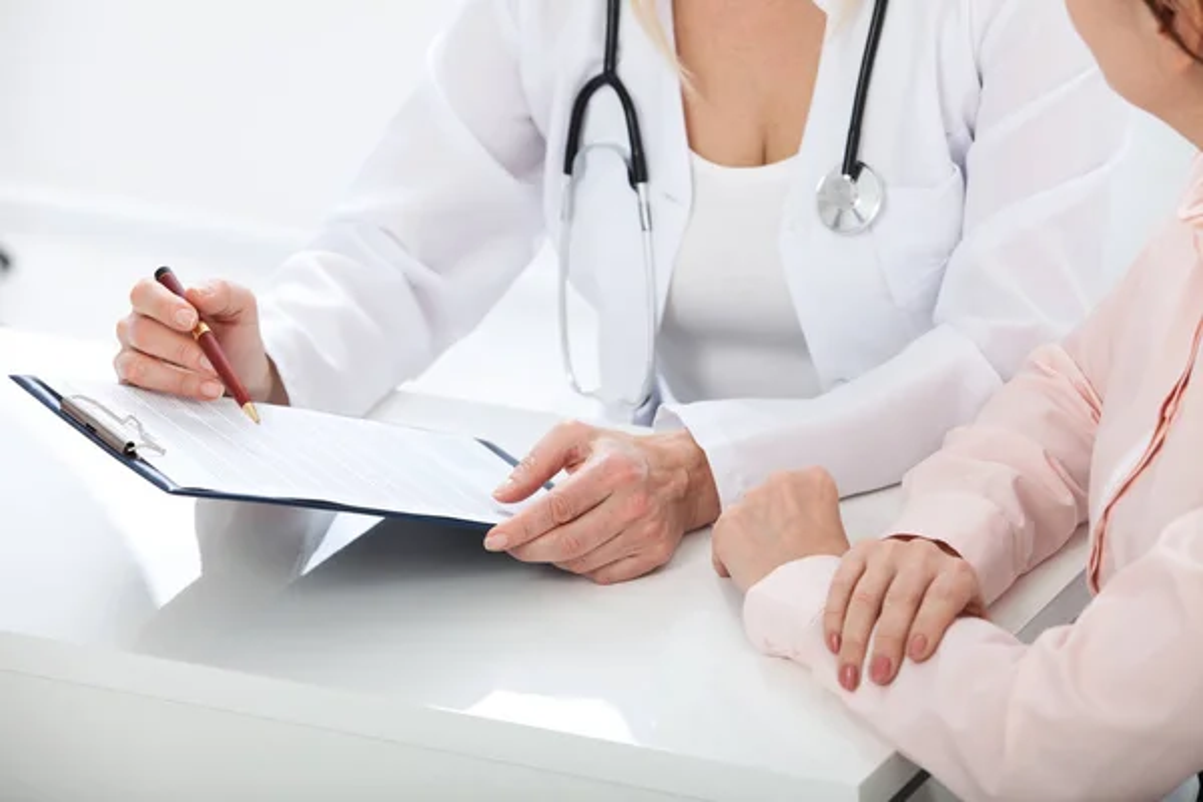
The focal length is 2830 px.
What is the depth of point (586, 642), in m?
1.893
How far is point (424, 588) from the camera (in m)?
1.975
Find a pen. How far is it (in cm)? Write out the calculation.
Pixel: (211, 347)
Edge pixels: (161, 267), (257, 422)
Apparent span = sqrt((257 - 161)^2 + (422 - 267)^2) = 182 px
Physical span ≈ 13.6 cm
Distance = focal length * physical span / apparent span = 2830 * 13.6 / 182 = 211.5 cm
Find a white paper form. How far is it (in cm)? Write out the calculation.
Pixel: (307, 454)
Edge pixels: (55, 385), (508, 510)
Apparent span = sqrt((508 - 55)^2 + (510 - 385)^2) = 470 px
Physical span ≈ 33.3 cm
Distance = focal length * physical span / apparent span = 2830 * 33.3 / 470 = 200.5 cm
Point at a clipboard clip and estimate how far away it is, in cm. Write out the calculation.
Pixel: (111, 426)
Edge pixels: (63, 399), (165, 454)
Apparent span = sqrt((165 - 63)^2 + (454 - 399)^2) = 116 px
Physical span ≈ 7.9 cm
Distance = focal length * physical span / apparent span = 2830 * 7.9 / 116 = 192.7 cm
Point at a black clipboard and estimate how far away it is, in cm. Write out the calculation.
Pixel: (171, 488)
Edge pixels: (11, 375), (488, 528)
Apparent span = sqrt((488 - 11)^2 + (528 - 375)^2) = 501 px
Physical span ≈ 34.1 cm
Distance = focal length * physical span / apparent span = 2830 * 34.1 / 501 = 192.6 cm
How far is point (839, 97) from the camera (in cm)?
234.4
